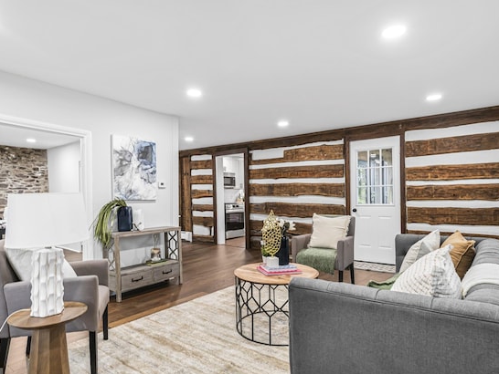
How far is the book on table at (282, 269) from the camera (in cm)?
272.7
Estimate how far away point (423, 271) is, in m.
1.353
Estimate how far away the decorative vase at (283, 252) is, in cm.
284.6
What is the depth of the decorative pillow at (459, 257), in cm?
223.2
